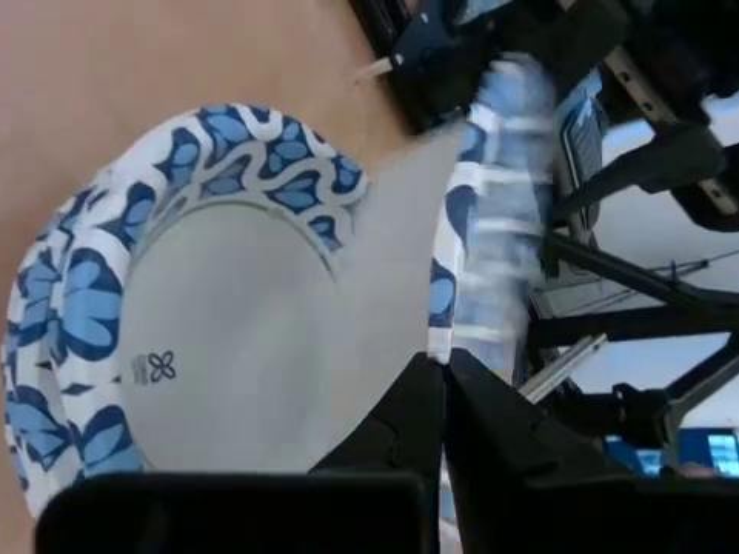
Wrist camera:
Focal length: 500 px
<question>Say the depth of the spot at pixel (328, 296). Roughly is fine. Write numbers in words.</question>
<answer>Ten inches.</answer>
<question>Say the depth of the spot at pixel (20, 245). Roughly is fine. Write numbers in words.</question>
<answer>Seven inches.</answer>
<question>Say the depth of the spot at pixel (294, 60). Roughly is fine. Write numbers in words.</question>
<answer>Thirteen inches.</answer>
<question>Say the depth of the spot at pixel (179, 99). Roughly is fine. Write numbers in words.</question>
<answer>Ten inches.</answer>
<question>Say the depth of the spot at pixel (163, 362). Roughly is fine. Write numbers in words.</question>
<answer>Seven inches.</answer>
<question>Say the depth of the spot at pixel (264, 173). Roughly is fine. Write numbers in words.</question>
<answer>Eight inches.</answer>
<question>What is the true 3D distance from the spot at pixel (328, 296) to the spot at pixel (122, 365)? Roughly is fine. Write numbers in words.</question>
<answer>Four inches.</answer>
